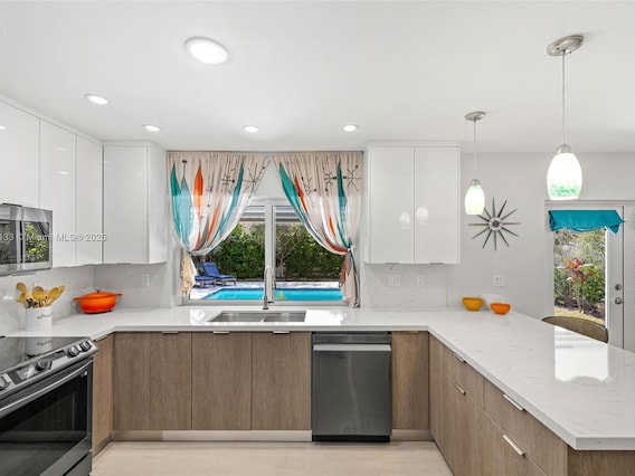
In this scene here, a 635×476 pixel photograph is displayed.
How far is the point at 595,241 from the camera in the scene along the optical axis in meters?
3.27

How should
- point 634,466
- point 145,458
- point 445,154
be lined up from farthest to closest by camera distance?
point 445,154
point 145,458
point 634,466

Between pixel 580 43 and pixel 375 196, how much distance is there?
1.67 m

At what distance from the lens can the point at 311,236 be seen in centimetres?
339

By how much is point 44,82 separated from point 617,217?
14.7ft

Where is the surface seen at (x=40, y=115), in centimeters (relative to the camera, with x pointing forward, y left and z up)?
(228, 180, 80)

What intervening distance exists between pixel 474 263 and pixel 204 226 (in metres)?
2.55

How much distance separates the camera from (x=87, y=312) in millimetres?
2888

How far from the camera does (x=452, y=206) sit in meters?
2.92

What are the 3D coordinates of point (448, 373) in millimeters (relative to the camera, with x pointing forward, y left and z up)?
(2164, -819, -847)

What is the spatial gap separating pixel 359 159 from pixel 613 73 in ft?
6.20

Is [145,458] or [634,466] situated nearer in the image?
[634,466]

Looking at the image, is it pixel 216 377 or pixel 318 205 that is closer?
pixel 216 377

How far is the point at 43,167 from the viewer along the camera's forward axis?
7.59 ft

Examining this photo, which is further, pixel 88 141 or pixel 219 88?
pixel 88 141

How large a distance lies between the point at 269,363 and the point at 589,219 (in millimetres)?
3160

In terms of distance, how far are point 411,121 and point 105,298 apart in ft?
9.21

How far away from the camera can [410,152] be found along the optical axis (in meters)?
2.91

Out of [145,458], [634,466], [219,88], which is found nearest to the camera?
[634,466]

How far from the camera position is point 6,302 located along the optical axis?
2.29 m

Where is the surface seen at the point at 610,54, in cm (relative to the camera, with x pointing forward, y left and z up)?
(155, -132, 83)

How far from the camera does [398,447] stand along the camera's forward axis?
252cm

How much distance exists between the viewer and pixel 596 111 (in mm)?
2217
